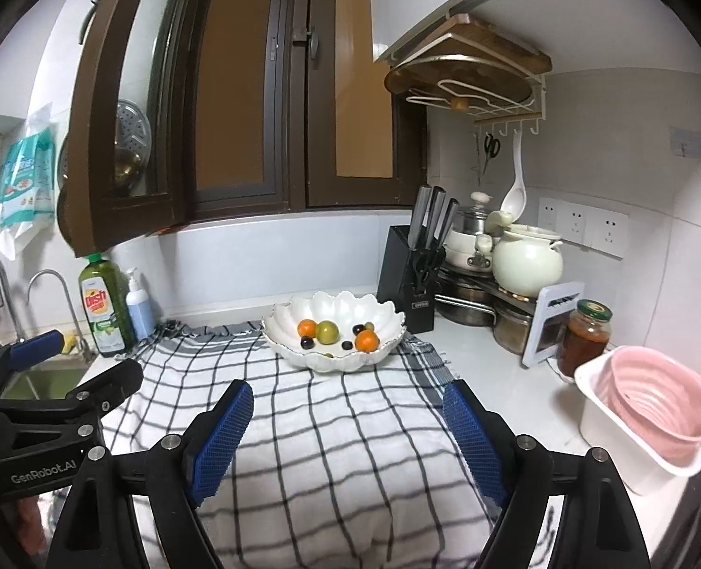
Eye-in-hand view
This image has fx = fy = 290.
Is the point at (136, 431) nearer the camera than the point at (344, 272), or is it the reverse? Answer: point at (136, 431)
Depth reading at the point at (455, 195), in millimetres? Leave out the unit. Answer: 770
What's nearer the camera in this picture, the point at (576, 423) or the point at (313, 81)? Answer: point at (576, 423)
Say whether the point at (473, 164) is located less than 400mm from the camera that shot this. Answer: no
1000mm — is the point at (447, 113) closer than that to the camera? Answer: yes
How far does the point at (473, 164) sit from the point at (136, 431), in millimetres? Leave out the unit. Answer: 992
